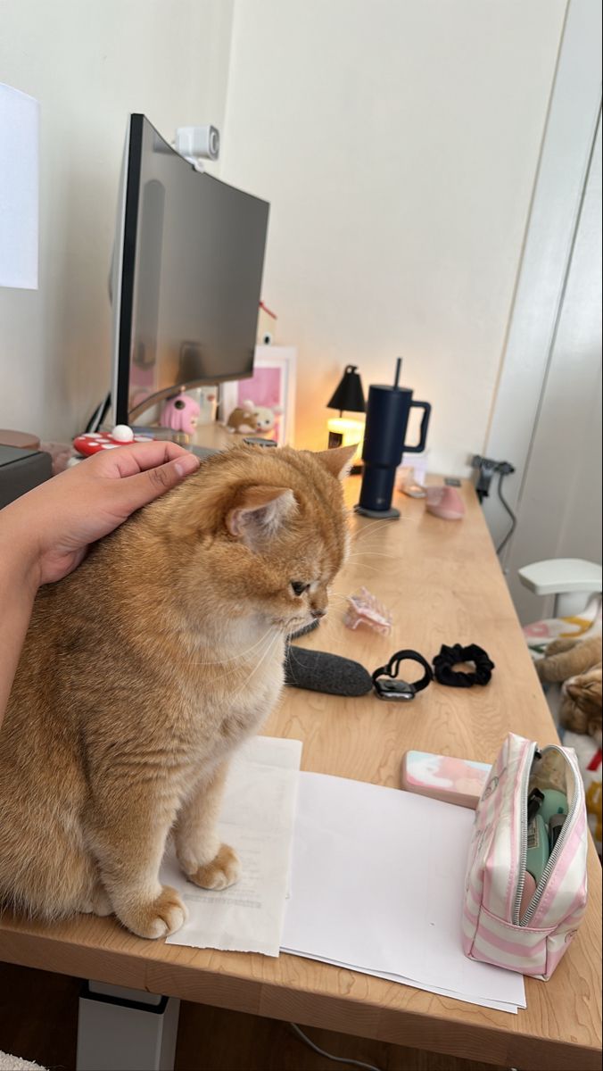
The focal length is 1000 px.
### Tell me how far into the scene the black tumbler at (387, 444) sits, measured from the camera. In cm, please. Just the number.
157.5

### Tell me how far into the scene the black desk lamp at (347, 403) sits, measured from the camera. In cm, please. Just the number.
187.7

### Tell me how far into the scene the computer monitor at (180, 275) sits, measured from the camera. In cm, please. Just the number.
134.1

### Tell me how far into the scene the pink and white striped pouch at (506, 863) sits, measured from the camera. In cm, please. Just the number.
77.7

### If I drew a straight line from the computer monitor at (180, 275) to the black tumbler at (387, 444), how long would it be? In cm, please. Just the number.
43.0

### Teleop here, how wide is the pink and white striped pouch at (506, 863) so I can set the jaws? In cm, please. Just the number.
9.2

